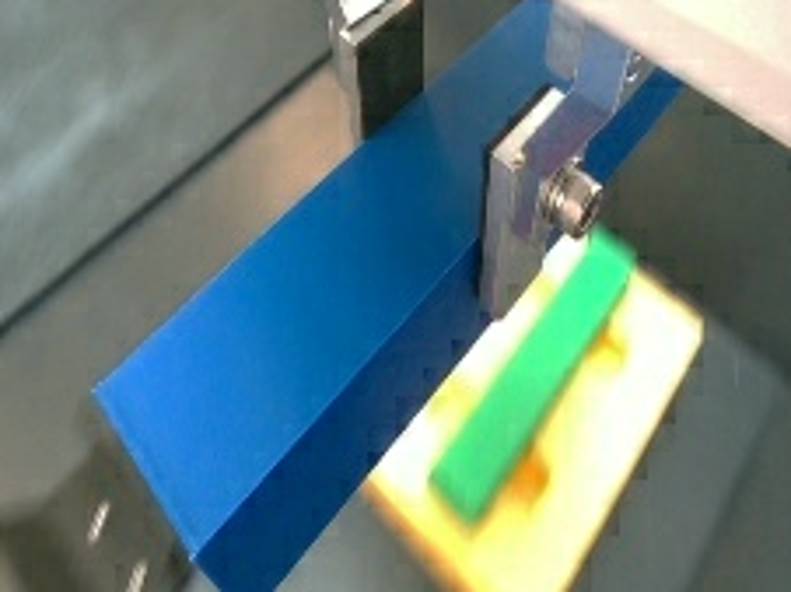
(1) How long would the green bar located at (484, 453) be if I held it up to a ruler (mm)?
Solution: 201
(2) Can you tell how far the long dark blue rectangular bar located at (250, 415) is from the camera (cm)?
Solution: 10.3
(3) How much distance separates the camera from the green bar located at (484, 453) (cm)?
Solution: 34.8
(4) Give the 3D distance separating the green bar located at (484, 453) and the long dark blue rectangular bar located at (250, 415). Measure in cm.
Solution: 26.0
